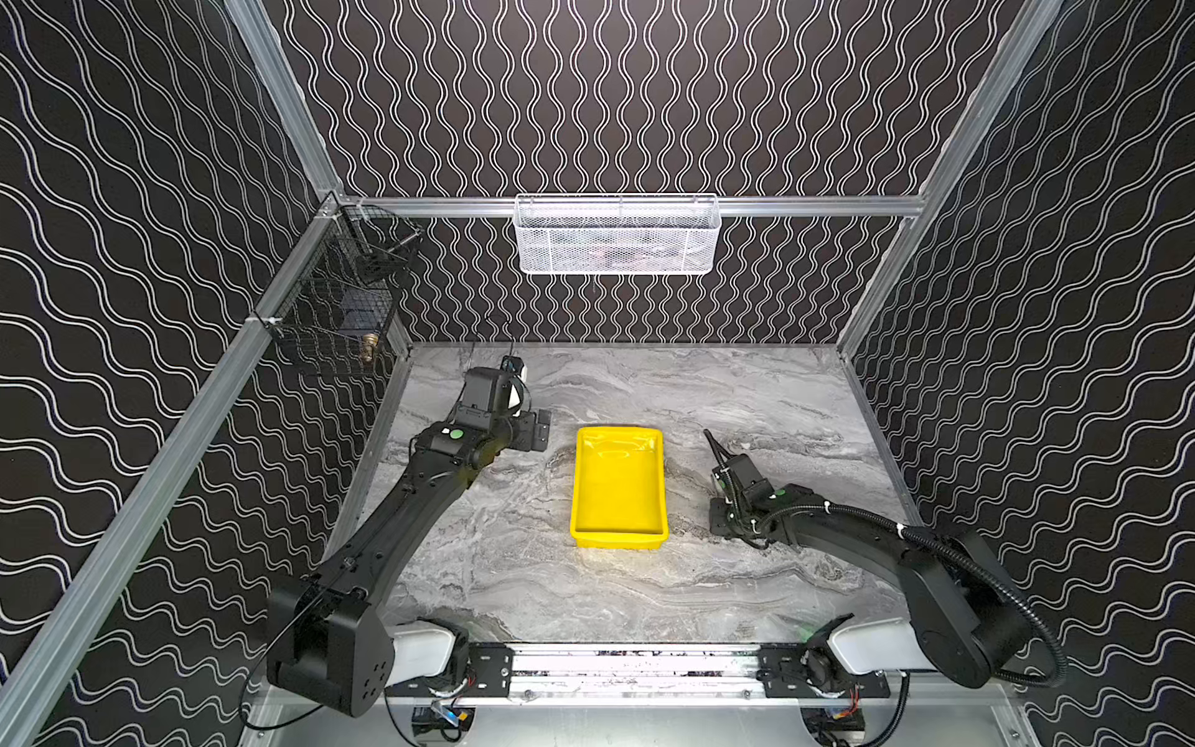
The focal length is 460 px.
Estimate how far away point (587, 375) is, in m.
1.172
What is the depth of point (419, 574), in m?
0.863
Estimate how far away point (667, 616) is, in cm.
81.8
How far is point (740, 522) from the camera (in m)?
0.753
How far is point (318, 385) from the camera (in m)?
0.906
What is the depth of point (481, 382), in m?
0.615
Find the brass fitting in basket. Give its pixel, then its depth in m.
(370, 339), 0.829 m
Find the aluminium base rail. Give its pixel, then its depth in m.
(702, 671), 0.772 m
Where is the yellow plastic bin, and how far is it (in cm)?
(620, 500), 93.0 cm
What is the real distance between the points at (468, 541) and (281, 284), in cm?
55.8
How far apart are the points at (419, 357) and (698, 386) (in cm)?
72.4
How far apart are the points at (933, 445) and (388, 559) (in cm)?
99.9
